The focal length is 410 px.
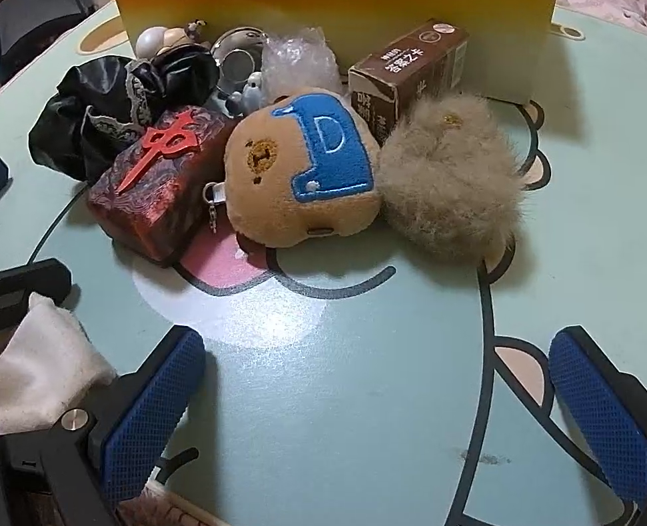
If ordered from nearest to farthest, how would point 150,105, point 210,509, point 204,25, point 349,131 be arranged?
point 210,509, point 349,131, point 150,105, point 204,25

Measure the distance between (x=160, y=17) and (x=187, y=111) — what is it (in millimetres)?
97

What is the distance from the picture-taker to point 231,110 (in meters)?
0.15

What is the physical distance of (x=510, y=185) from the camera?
0.347 feet

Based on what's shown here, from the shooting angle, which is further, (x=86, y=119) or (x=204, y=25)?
(x=204, y=25)

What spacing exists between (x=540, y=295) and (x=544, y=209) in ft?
0.12

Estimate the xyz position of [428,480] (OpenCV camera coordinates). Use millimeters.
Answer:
(25, 58, 94)

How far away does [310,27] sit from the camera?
0.17m

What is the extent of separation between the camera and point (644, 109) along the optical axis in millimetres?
160

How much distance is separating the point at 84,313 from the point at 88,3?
1787 mm

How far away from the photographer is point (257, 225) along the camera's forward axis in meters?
0.12

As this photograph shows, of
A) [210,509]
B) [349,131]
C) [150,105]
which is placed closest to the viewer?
[210,509]

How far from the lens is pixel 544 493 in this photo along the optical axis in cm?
8.6

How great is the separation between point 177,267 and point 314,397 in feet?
0.21

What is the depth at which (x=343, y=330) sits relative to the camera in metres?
0.12

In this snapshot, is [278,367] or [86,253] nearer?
[278,367]

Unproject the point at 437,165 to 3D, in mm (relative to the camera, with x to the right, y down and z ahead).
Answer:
(33, -28, 113)

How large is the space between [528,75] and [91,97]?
0.18 meters

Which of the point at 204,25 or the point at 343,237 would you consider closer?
the point at 343,237

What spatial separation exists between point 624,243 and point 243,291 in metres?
0.14

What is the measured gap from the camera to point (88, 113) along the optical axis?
0.13 meters

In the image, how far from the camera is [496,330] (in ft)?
0.37

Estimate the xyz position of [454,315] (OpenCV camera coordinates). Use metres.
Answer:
(0.039, 0.016, 0.118)
